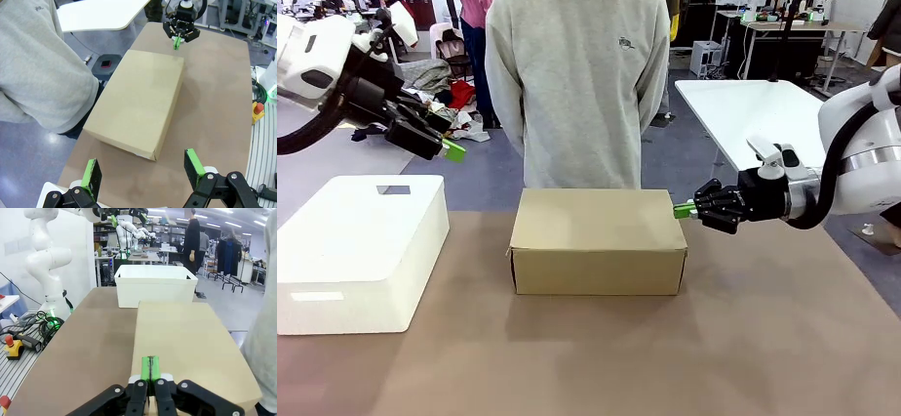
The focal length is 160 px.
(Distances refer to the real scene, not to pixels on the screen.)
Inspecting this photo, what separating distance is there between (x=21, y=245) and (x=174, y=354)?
205.8 centimetres

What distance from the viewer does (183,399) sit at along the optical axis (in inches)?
3.66

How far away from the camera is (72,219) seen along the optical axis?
1.398 m

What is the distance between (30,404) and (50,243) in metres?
0.688

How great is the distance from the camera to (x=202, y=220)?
4.490 m

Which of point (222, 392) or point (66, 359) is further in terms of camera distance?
point (66, 359)

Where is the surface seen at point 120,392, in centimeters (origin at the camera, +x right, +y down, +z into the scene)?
(-1.2, 5.0, 9.3)

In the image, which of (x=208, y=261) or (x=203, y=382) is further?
(x=208, y=261)

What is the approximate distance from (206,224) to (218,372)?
5.929 m

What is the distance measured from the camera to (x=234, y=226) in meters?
4.286

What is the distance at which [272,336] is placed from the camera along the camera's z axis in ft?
1.086

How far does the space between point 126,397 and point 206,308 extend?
395 millimetres

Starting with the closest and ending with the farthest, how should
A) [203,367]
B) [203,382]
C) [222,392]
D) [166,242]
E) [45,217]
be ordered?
[222,392] < [203,382] < [203,367] < [45,217] < [166,242]

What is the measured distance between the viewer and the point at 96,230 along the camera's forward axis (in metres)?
3.630

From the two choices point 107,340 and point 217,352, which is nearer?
point 217,352

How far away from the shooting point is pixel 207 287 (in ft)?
12.324

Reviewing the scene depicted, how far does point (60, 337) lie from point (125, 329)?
237 mm

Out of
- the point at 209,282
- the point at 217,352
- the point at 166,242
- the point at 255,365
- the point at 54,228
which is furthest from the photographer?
the point at 166,242

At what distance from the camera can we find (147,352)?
0.278 metres

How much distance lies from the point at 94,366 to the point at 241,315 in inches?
117.81

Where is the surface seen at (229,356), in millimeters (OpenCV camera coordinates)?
(174, 78, 255)

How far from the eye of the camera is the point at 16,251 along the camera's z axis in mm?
1360

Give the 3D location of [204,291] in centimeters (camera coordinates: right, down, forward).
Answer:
(159.3, -58.5, 352.3)
